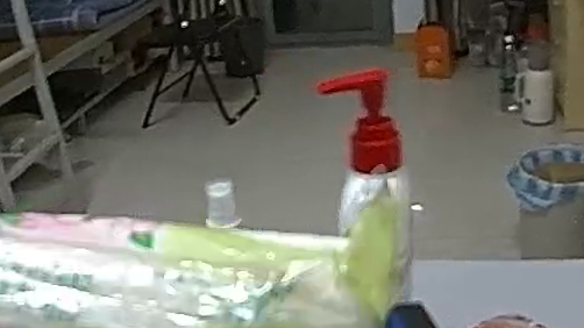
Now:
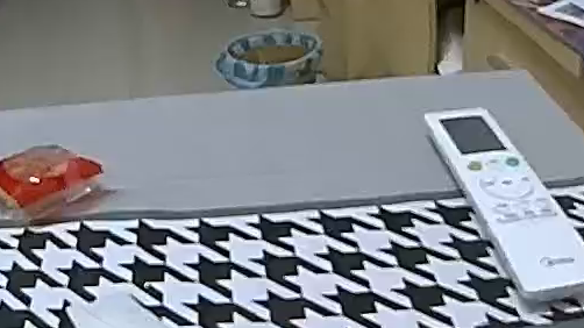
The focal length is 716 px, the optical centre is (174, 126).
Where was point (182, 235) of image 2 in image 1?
out of view
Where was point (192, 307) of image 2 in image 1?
out of view
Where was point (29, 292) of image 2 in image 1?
out of view
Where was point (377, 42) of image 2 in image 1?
out of view
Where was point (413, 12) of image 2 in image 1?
out of view
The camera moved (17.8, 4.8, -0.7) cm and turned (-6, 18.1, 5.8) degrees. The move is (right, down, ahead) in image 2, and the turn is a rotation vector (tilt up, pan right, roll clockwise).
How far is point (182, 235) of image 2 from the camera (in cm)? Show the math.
Same point in image 1: out of view, so can't triangulate
Depth ~ 41.0 cm
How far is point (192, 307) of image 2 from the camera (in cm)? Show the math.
Same point in image 1: out of view, so can't triangulate
Depth ~ 35.6 cm
